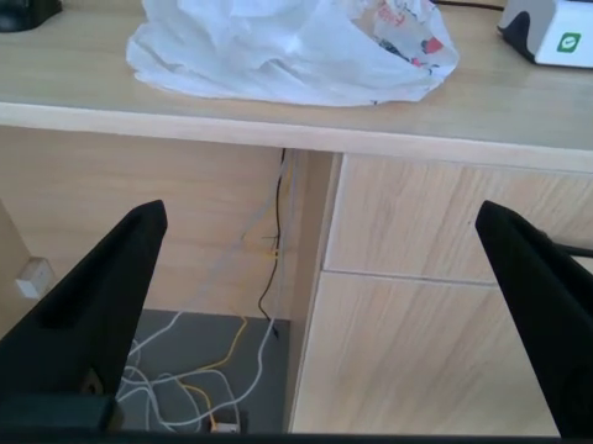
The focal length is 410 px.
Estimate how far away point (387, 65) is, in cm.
28.1
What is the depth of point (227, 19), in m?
0.228
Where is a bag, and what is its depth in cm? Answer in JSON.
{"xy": [284, 49], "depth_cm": 24.7}
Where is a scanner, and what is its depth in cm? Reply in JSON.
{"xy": [578, 28], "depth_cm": 39.7}
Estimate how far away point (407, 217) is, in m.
0.347
